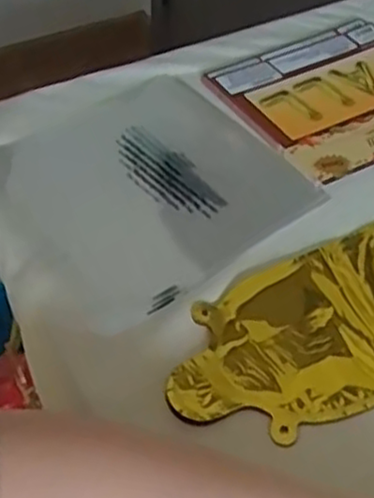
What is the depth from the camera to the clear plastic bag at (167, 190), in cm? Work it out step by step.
Edge pixels: (66, 294), (276, 150)
Physical span parallel to the image plane ≈ 19.4 cm
Span in the image = √((276 − 66)² + (294 − 150)²) = 255 px
Focal length ≈ 730 px
Distance = focal length × physical span ÷ span in the image = 730 × 19.4 ÷ 255 = 55.5 cm
